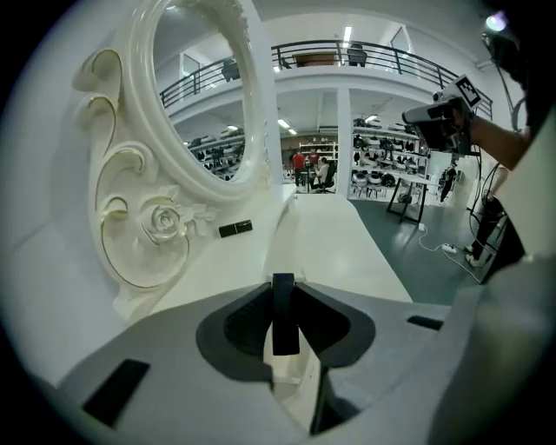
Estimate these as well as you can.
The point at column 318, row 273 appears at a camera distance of 0.272 metres.
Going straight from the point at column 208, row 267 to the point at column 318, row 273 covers 0.221 metres.
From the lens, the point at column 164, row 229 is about 0.138 metres away.
